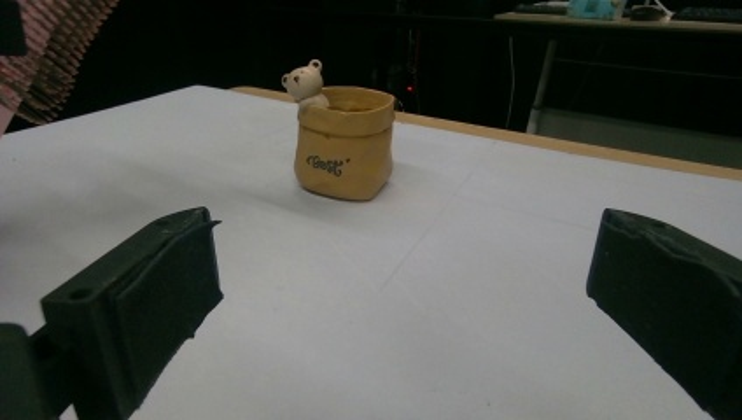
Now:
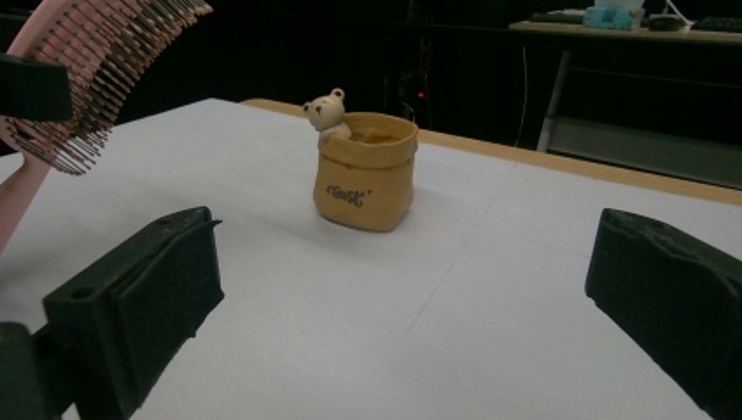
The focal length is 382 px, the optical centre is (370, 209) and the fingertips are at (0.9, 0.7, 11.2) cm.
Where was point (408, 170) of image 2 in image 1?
[386, 140]
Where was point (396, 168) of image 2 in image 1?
[373, 137]
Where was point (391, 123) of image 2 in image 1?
[369, 96]
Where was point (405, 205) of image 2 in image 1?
[384, 176]
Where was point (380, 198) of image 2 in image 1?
[358, 167]
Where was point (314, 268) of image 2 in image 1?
[294, 234]
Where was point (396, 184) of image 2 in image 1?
[374, 153]
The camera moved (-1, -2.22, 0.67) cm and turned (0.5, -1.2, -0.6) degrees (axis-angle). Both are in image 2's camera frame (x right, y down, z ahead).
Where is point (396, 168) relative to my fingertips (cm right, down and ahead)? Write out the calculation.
In image 1: (373, 137)
Lens distortion: small
Without the rotation = (373, 137) rotated by (-0.5, 1.2, 0.6) degrees = (382, 140)
Disparity in y = 140 − 168 = -28 px
Pixels from centre = 140 − 209 = -69 px
Depth = (focal length × move down − pixels from centre × move ahead) ÷ disparity = (382 × (-2.22) − (-69) × 0.67) ÷ (-28) = (-848.04 − (-46.23)) ÷ (-28) = -801.81 ÷ (-28) = 28.6 cm
Right of the camera = (x − centre x) × depth ÷ focal length = (396 − 370) × 28.6 ÷ 382 = 1.9 cm
Down from the camera = (y − centre y) × depth ÷ focal length = (168 − 209) × 28.6 ÷ 382 = -3.1 cm
Offset = (right, down, depth) − fingertips = (1.9, -3.1, 28.6) − (0.9, 0.7, 11.2) = (1.0, -3.8, 17.4) cm
Between the fingers? no
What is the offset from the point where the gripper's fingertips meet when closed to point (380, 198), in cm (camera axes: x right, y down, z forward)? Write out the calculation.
In image 1: (358, 167)
Lens distortion: small
Without the rotation = (358, 167) rotated by (-0.5, 1.2, 0.6) degrees = (366, 170)
Disparity in y = 170 − 198 = -28 px
Pixels from centre = 170 − 209 = -39 px
Depth = (focal length × move down − pixels from centre × move ahead) ÷ disparity = (382 × (-2.22) − (-39) × 0.67) ÷ (-28) = (-848.04 − (-26.13)) ÷ (-28) = -821.91 ÷ (-28) = 29.4 cm
Right of the camera = (x − centre x) × depth ÷ focal length = (380 − 370) × 29.4 ÷ 382 = 0.8 cm
Down from the camera = (y − centre y) × depth ÷ focal length = (198 − 209) × 29.4 ÷ 382 = -0.8 cm
Offset = (right, down, depth) − fingertips = (0.8, -0.8, 29.4) − (0.9, 0.7, 11.2) = (-0.1, -1.5, 18.2) cm
Between the fingers? no
